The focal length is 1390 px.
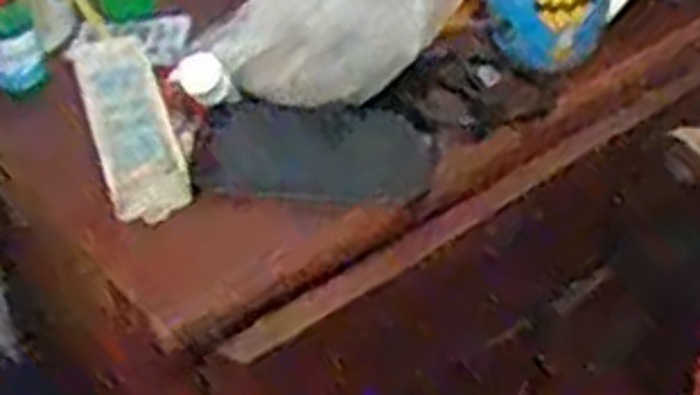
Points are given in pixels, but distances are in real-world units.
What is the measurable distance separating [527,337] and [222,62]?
30.5 centimetres

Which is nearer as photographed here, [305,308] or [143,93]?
[305,308]

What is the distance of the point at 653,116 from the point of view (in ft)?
3.36

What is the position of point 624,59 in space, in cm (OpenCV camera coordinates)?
(20.1, -10.1, 104.2)

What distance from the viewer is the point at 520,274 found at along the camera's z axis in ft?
3.31

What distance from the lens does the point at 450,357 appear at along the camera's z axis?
1.01 meters

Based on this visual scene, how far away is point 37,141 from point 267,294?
20.2cm

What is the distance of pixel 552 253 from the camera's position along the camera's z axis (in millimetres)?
1015

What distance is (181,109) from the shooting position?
97.1cm

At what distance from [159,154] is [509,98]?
26.0 cm

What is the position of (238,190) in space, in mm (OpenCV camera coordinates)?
(-75, -5, 938)

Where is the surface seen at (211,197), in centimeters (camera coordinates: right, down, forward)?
(-9.3, 0.0, 93.0)

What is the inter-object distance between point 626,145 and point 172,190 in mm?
332

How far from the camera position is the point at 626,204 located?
3.397 feet

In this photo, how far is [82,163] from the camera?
100.1 cm

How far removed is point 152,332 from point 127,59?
250 millimetres

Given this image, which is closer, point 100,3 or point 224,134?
point 224,134

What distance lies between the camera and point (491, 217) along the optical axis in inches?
38.07

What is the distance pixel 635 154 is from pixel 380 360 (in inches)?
9.45

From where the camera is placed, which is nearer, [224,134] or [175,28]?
[224,134]

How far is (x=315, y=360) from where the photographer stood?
94.8cm
